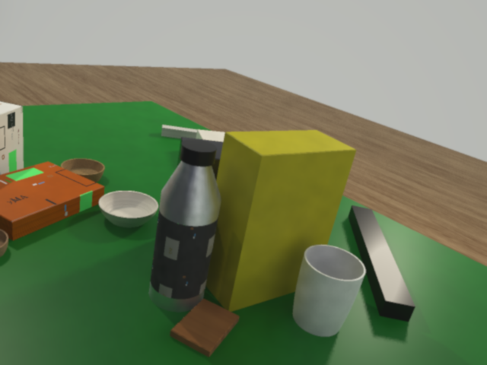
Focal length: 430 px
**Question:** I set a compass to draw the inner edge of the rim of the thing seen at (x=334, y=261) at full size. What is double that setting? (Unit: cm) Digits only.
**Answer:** 5.5

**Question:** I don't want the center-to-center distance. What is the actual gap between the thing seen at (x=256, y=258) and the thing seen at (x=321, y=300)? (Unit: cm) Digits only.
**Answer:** 1.2

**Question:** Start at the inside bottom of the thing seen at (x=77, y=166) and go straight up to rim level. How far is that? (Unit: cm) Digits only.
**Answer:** 1.3

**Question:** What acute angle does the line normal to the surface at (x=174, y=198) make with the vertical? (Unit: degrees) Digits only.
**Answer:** 66

